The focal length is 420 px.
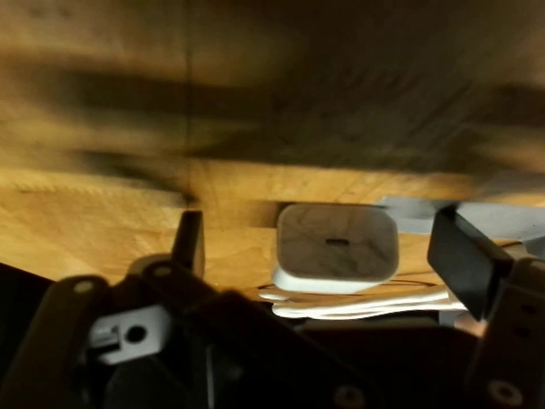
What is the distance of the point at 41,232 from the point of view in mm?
204

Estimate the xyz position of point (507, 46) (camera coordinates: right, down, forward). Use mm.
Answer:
(36, -24, 67)

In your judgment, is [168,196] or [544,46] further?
[168,196]

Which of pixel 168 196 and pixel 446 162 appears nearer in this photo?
pixel 446 162

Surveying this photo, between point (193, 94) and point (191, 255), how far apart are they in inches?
2.31

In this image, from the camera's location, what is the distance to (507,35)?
6.4cm

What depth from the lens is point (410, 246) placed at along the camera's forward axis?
212 millimetres

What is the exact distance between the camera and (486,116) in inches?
3.42

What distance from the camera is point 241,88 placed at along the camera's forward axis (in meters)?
0.077

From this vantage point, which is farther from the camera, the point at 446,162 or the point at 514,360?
the point at 446,162

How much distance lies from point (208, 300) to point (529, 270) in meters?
0.088

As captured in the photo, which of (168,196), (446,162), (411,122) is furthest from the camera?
(168,196)

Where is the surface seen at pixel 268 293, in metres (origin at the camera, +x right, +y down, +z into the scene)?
(-0.005, 0.088, 0.413)

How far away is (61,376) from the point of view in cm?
7.5

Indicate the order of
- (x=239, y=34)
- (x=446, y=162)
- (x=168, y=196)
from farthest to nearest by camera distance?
1. (x=168, y=196)
2. (x=446, y=162)
3. (x=239, y=34)

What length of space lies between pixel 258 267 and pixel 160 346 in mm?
186

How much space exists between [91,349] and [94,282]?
0.019 m

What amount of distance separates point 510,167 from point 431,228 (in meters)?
0.064

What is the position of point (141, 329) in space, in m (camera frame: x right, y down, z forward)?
(-0.036, 0.035, 0.113)

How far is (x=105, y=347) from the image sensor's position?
10.8 cm

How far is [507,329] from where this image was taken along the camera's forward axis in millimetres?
87

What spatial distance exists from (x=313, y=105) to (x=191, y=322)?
5.4cm

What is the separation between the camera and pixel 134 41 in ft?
0.213
